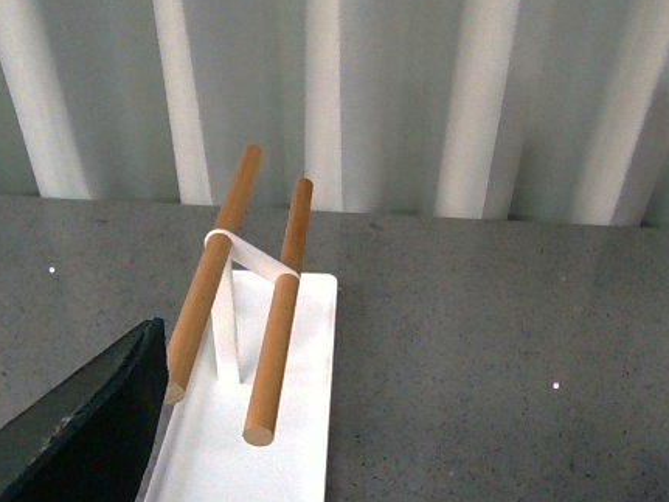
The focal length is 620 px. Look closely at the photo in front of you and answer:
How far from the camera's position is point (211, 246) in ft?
1.220

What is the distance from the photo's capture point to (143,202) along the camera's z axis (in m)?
0.689

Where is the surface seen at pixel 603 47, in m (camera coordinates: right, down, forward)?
(0.266, -0.201, 0.590)

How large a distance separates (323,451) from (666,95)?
0.462m

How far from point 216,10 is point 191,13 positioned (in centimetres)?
2.5

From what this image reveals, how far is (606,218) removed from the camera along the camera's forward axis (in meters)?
0.675

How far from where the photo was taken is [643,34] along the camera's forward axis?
560 mm

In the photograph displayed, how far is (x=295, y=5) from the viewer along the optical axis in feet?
1.901

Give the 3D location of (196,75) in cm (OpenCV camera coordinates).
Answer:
(-13.1, -16.7, 58.6)

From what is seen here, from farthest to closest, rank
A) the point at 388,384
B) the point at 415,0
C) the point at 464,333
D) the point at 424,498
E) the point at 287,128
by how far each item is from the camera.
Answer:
1. the point at 287,128
2. the point at 415,0
3. the point at 464,333
4. the point at 388,384
5. the point at 424,498

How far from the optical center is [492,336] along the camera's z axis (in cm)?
52.6

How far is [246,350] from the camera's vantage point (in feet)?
1.610

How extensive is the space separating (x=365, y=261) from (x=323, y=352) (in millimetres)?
133

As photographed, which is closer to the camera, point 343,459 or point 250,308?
point 343,459

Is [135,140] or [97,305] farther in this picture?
[135,140]

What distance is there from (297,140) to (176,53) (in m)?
0.158

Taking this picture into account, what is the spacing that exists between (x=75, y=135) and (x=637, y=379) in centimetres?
57.9

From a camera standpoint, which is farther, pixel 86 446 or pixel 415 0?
pixel 415 0

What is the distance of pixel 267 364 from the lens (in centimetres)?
32.8

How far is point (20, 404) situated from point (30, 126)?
1.035ft

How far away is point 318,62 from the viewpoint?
0.590 m

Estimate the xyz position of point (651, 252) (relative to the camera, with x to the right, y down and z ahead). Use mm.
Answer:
(333, 2, 637)

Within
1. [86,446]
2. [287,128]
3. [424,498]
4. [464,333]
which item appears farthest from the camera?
[287,128]
